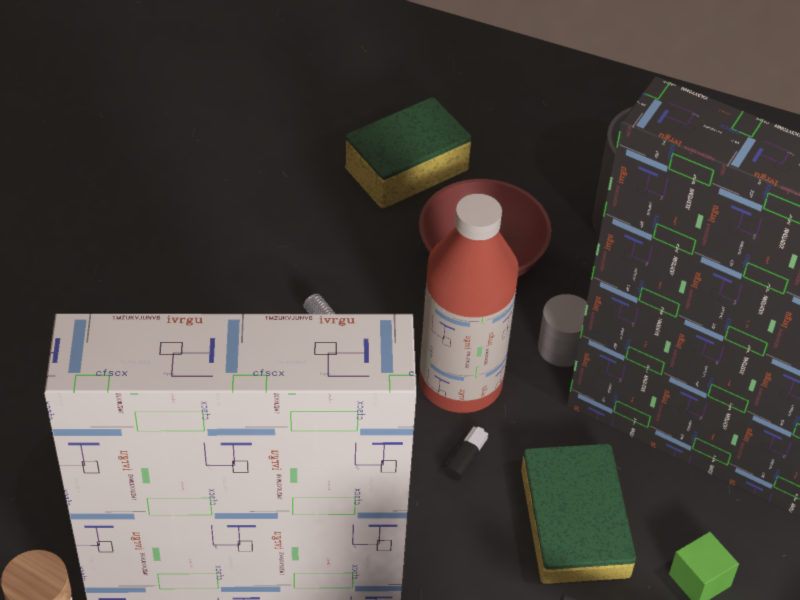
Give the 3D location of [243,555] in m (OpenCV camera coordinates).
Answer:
(-0.093, 0.152, 0.991)

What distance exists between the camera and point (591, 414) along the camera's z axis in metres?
1.214

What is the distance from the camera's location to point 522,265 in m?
1.296

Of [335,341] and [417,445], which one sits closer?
[335,341]

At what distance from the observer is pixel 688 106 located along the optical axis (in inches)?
39.97

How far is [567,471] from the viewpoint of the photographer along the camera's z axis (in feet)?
3.791

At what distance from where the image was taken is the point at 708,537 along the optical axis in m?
1.119

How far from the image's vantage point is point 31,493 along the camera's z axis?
1.157 meters

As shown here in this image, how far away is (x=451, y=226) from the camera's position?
1322mm

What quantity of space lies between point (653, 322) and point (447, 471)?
7.23 inches

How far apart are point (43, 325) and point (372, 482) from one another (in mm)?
415

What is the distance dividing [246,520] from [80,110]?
0.559m

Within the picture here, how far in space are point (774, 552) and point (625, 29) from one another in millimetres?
1610

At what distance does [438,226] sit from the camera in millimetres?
1313

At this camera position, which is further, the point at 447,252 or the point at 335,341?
the point at 447,252

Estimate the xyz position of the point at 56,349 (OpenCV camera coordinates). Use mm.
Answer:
(-182, 26, 882)

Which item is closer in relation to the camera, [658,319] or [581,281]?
[658,319]
